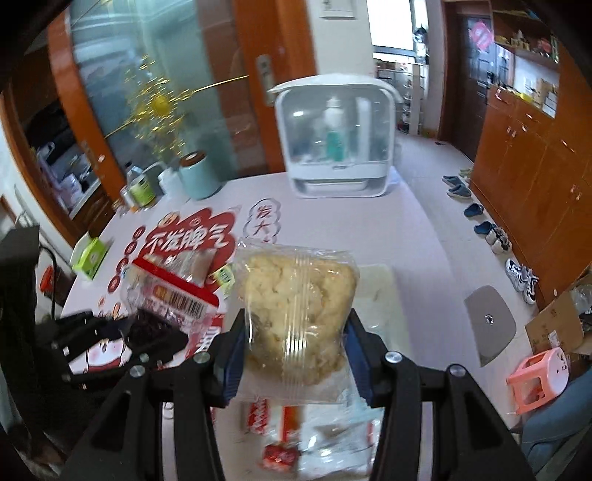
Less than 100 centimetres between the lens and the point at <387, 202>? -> yes
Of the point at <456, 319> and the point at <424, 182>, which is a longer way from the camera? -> the point at <424, 182>
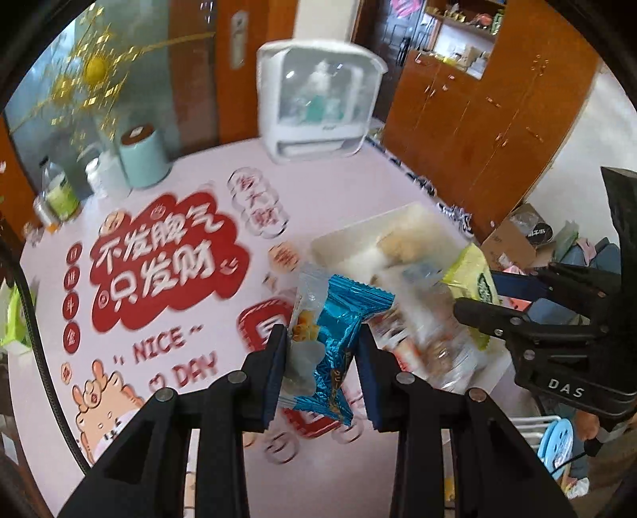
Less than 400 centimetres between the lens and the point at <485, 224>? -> yes
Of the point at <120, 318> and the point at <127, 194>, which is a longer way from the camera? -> the point at <127, 194>
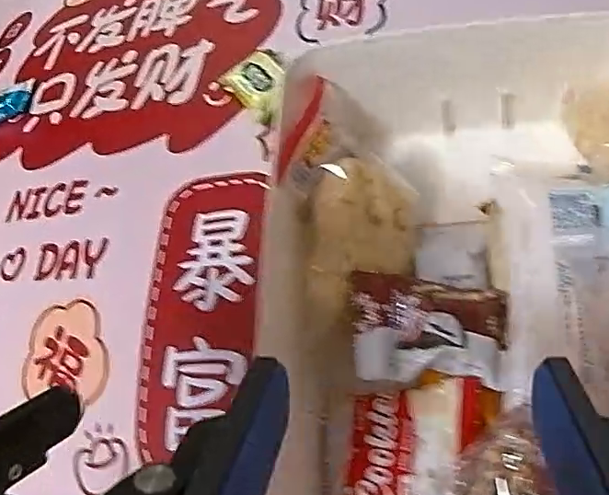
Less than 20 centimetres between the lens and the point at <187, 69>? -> no
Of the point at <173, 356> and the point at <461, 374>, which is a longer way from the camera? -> the point at <173, 356>
